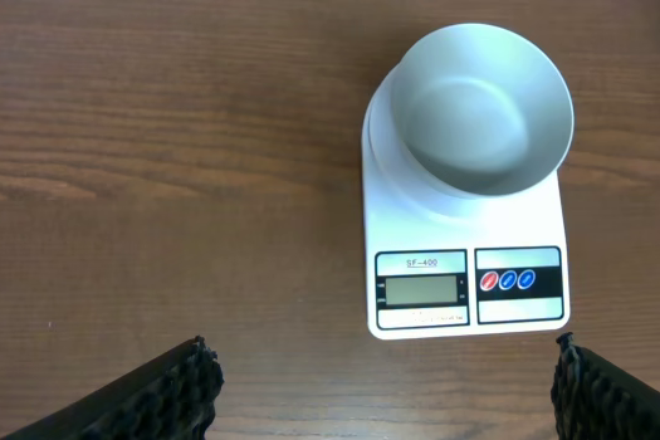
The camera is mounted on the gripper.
The distance from the fingertips to the scale at x=468, y=249 is 21.3cm.
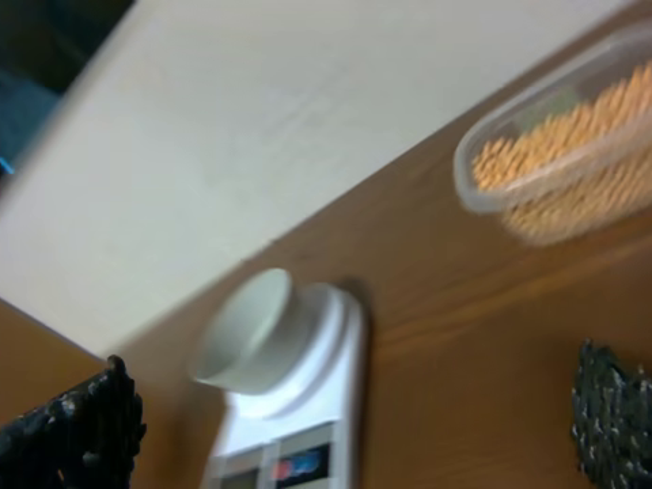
The distance from the fingertips to the scale at x=287, y=440 is 27.2cm.
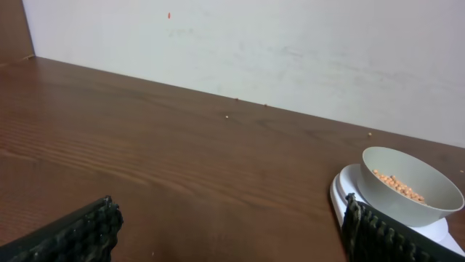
The distance from the fingertips to the bowl at x=393, y=163 is 35.7cm.
